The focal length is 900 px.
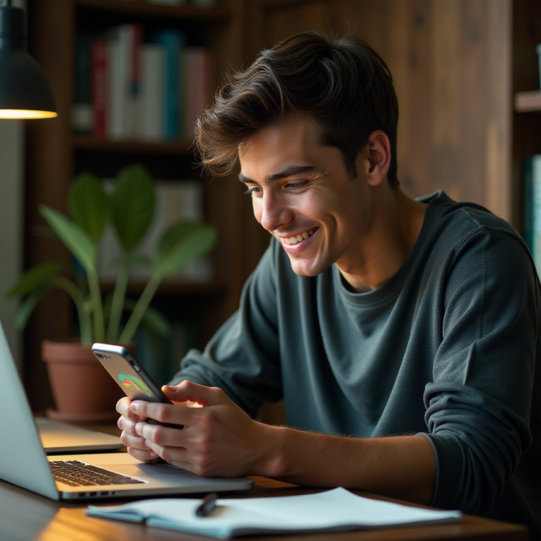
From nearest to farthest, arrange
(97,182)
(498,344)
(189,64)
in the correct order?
1. (498,344)
2. (97,182)
3. (189,64)

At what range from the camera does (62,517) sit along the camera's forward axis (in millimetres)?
928

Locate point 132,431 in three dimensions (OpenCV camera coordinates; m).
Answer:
(-0.18, 0.21, 1.18)

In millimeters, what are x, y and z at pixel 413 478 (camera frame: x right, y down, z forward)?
(178, 258, 1112)

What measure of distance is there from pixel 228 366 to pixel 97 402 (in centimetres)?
35

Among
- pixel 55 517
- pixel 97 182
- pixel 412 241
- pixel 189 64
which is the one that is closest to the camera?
pixel 55 517

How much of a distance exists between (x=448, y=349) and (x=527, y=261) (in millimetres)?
201

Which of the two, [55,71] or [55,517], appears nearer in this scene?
[55,517]

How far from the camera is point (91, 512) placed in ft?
3.06

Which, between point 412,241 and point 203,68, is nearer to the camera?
point 412,241

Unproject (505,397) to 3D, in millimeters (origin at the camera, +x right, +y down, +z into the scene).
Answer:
(311, 168, 1185)

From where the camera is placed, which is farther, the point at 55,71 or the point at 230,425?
the point at 55,71

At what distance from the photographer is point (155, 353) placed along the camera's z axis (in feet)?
9.29

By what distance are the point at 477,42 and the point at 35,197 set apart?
133 centimetres

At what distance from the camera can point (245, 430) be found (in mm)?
1073

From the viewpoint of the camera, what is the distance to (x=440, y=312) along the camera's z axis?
1.39 meters

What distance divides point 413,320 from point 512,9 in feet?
3.52

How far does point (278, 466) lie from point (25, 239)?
1.78 metres

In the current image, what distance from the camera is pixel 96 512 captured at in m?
0.93

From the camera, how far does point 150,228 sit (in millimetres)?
2818

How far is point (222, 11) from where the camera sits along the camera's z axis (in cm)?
289

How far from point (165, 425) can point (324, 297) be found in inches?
24.9

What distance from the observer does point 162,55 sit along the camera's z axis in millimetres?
2824
